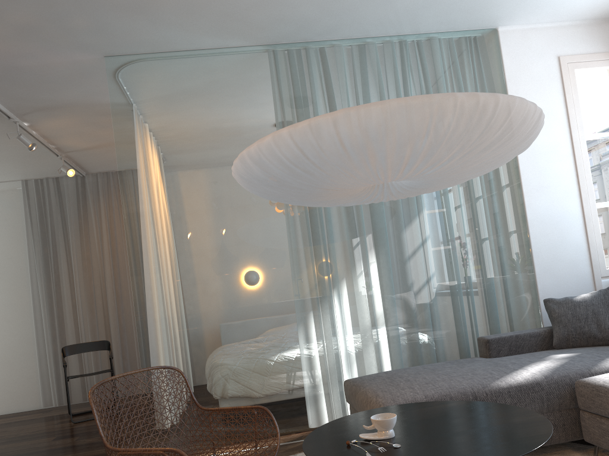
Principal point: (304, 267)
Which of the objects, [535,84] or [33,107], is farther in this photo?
[33,107]

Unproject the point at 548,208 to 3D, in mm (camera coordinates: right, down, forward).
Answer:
(1811, -438, 3911)

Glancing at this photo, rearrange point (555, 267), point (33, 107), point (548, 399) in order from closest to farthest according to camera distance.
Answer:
point (548, 399), point (555, 267), point (33, 107)

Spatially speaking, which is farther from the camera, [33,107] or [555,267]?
[33,107]

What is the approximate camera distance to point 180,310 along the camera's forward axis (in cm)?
355

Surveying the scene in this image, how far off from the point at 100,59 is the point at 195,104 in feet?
2.37

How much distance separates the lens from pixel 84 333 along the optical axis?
628 centimetres

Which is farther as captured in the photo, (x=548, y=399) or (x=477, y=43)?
(x=477, y=43)

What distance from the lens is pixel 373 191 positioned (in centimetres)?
269

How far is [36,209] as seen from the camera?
6.35 meters

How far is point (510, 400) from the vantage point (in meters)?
2.59

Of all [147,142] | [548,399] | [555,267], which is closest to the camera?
[548,399]

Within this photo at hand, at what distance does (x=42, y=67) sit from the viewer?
3.65 m

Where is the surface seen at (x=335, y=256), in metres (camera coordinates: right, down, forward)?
(0.22, -0.08, 3.70)

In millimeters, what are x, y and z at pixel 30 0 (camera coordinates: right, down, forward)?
(-1504, -1463, 2881)

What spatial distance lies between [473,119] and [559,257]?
238cm

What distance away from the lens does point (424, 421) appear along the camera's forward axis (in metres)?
1.95

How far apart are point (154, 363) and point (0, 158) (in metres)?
3.39

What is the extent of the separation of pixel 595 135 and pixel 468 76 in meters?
1.08

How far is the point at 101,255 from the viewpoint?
6367 mm

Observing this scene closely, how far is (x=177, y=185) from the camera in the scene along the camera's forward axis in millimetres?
3602

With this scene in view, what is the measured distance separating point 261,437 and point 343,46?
2.75 metres

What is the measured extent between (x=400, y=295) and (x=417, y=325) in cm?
24
